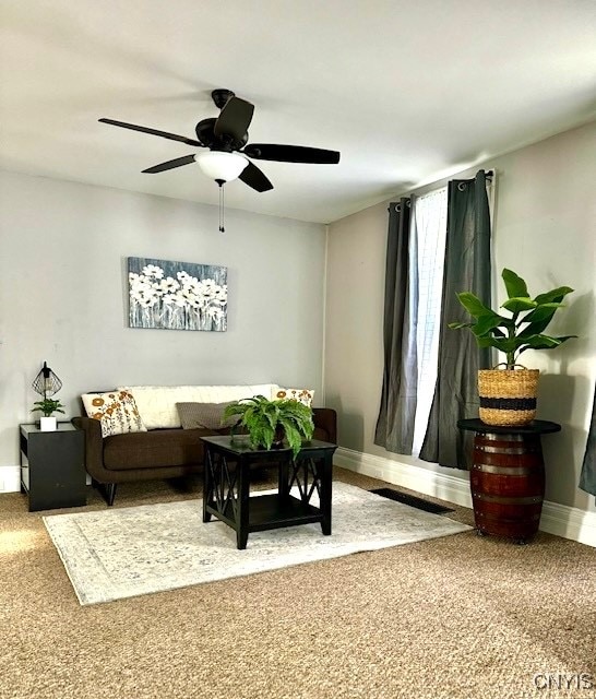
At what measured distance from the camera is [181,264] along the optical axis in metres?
5.14

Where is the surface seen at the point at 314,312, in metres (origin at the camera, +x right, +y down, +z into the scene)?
(0.18, -0.38, 5.95)

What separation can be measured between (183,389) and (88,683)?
3.26 m

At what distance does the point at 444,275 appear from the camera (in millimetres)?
4312

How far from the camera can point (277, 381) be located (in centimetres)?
573

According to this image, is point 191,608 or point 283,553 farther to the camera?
point 283,553

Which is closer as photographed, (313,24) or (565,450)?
(313,24)

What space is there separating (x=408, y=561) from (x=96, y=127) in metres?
3.19

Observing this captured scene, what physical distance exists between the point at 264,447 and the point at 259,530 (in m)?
0.46

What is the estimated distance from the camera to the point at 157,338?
16.7 feet

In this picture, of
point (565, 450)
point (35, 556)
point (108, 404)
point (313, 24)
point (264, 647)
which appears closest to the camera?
point (264, 647)

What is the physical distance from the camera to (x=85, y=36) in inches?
102

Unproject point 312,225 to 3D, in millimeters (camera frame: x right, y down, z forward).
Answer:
(154, -1294, 5934)

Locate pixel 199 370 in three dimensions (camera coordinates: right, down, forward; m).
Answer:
(-0.92, 0.20, 5.30)

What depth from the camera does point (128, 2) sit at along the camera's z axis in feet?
7.66

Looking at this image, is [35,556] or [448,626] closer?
[448,626]

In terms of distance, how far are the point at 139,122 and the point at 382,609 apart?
10.1 ft

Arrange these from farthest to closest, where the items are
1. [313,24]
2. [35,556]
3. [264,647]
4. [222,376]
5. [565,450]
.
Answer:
[222,376], [565,450], [35,556], [313,24], [264,647]

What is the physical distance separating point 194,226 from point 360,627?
3931 millimetres

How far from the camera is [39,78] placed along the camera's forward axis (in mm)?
2969

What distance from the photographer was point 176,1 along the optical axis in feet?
7.66

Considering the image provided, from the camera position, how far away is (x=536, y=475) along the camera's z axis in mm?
3273

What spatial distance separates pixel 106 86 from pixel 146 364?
252cm
